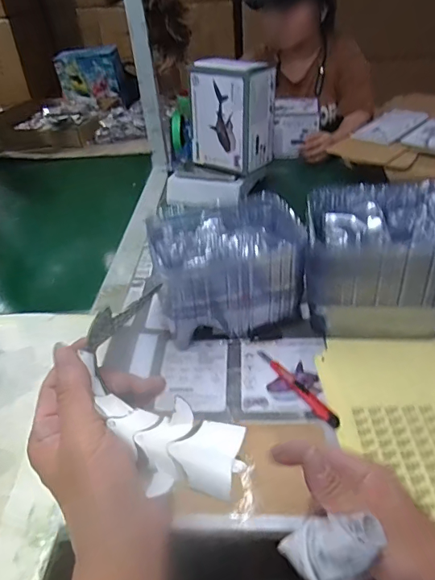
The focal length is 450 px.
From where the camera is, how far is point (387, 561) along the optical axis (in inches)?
11.36

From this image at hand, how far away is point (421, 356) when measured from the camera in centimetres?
62.1

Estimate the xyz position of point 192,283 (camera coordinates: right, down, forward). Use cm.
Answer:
(-3.3, -0.8, 58.0)

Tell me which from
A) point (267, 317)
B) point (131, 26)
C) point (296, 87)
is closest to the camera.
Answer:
point (267, 317)

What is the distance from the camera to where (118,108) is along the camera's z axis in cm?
154.4

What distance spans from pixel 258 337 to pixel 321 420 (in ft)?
0.534

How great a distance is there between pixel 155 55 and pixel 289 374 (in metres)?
0.847

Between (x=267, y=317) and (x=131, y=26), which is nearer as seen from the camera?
(x=267, y=317)

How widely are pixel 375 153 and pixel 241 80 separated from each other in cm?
37.0

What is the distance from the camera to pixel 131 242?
3.005 ft

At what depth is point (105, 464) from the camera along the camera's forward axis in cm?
27.3

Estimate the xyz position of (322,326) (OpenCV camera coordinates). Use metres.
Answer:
(0.154, 0.054, 0.660)

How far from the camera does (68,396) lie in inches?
11.25

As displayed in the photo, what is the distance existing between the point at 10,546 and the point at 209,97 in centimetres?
82.2

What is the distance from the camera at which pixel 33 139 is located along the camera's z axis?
137.1 cm

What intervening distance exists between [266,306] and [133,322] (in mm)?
210

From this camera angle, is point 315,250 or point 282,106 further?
point 282,106

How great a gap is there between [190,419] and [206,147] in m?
0.788

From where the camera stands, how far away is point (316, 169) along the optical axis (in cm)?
118.9

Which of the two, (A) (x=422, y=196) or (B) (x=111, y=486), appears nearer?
(B) (x=111, y=486)

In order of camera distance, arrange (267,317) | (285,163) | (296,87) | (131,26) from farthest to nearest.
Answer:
1. (296,87)
2. (285,163)
3. (131,26)
4. (267,317)

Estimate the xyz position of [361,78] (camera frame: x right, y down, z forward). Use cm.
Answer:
(42.1, -61.9, 131.7)

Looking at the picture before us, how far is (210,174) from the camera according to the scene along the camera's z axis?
3.309 ft
